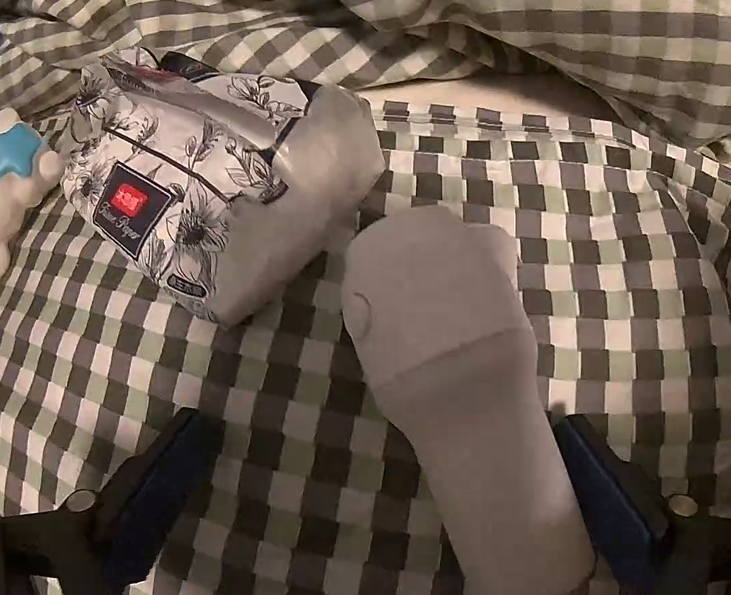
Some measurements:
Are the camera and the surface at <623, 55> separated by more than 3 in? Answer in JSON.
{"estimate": true}
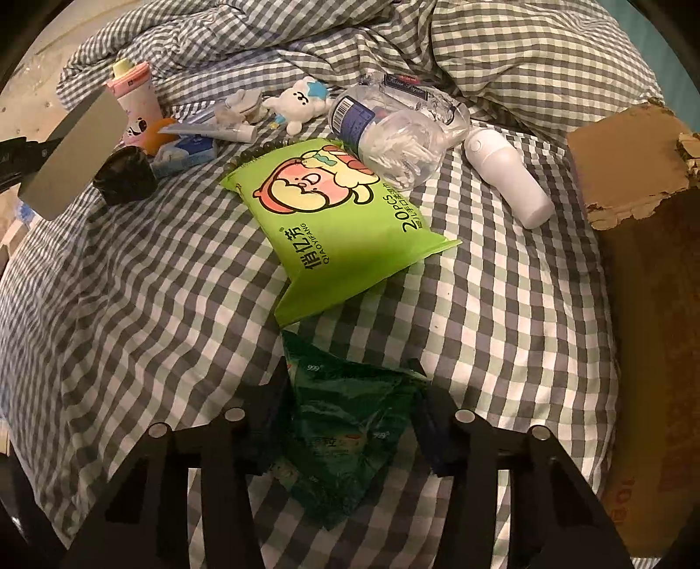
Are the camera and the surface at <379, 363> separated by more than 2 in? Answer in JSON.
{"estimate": true}
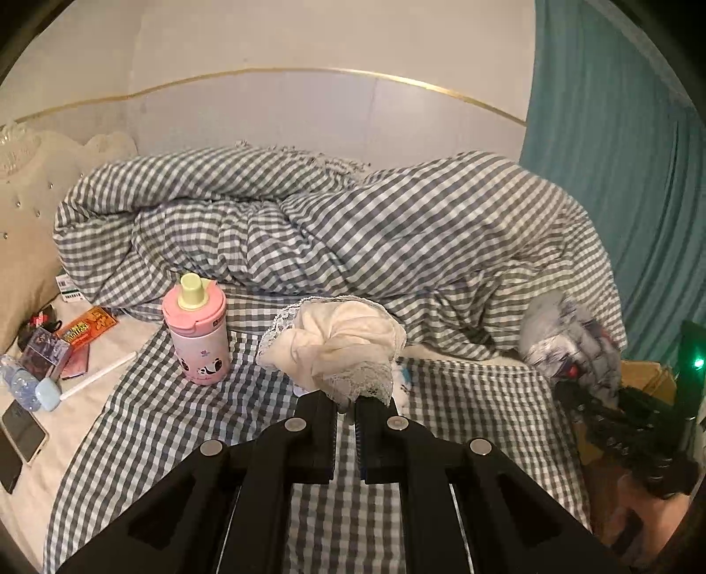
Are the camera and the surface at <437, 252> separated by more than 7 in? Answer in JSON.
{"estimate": true}
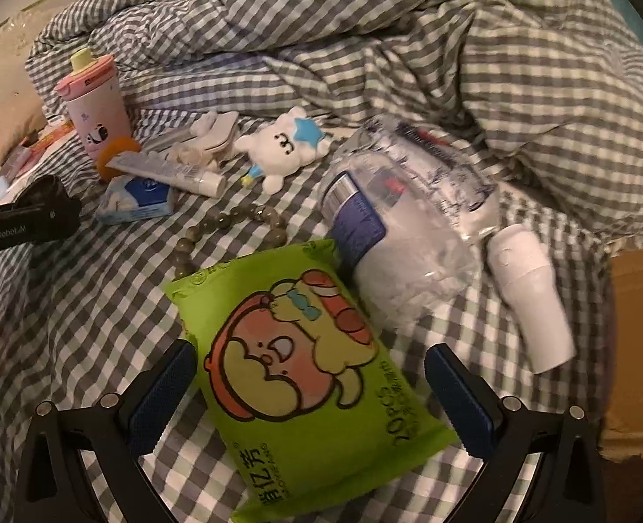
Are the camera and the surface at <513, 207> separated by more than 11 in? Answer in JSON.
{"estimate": false}
